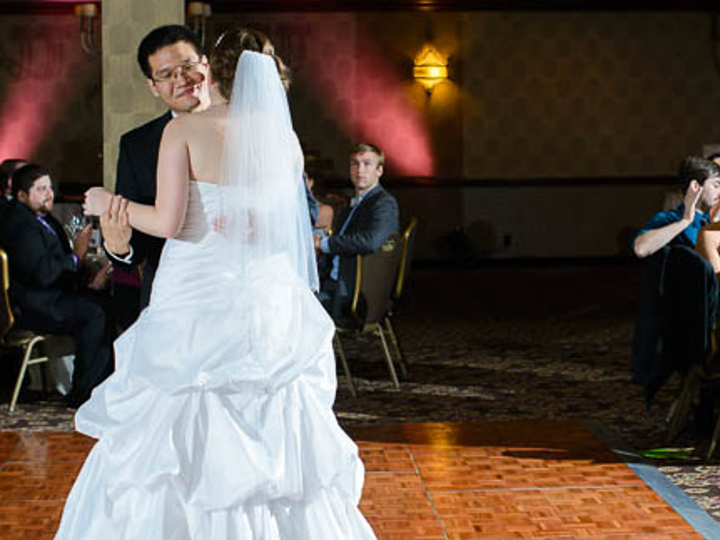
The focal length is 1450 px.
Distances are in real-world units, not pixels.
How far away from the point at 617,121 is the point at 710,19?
1473 mm

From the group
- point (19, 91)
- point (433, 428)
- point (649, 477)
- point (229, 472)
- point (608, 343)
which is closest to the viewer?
point (229, 472)

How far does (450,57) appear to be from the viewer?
49.7 feet

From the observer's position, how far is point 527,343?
9605 mm

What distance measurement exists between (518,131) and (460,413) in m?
8.48

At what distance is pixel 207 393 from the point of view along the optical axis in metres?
3.92

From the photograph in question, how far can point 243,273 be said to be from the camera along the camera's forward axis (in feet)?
13.0

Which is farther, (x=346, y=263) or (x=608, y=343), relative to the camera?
(x=608, y=343)

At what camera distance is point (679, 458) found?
6003mm

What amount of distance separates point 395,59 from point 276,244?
1136cm

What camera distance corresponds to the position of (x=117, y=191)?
4.19 metres

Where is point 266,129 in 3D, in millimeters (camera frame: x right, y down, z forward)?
(-256, -385, 3973)

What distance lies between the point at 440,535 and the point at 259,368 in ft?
4.21

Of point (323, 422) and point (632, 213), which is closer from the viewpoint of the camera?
point (323, 422)

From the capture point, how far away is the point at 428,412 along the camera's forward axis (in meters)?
7.24

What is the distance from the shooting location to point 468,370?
28.0 feet

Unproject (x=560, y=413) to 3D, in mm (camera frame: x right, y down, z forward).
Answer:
(996, 713, 7170)

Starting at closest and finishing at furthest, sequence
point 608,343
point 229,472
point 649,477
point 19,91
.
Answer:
point 229,472 → point 649,477 → point 608,343 → point 19,91

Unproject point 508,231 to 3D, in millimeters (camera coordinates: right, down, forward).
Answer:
(1584, -409, 15357)

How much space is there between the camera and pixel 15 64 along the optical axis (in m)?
15.0

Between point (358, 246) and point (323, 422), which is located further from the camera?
point (358, 246)

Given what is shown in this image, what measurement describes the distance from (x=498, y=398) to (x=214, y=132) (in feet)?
13.1

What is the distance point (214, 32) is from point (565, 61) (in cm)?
370
